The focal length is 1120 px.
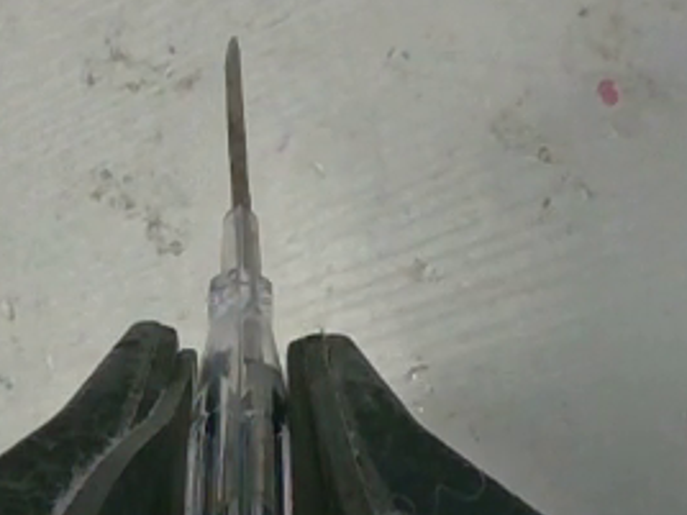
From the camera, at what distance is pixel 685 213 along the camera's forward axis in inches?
8.86

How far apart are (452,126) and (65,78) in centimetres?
9.4

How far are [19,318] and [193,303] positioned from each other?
4.4cm

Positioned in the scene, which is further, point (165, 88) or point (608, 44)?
point (165, 88)

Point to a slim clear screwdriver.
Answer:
(234,183)

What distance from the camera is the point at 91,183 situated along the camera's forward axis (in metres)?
0.257

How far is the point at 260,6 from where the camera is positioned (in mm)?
252

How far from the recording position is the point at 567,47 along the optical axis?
0.234m

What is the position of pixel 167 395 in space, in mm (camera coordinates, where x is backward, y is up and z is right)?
(-115, -14, -18)

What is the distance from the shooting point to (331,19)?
0.812 ft

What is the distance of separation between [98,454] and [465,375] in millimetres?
144

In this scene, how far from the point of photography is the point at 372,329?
23.7 centimetres

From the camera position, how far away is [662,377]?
223mm

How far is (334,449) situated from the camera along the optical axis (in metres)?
0.099

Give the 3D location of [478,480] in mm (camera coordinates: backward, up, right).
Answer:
(-95, -19, 11)

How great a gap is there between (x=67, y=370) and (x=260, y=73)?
8.1 cm
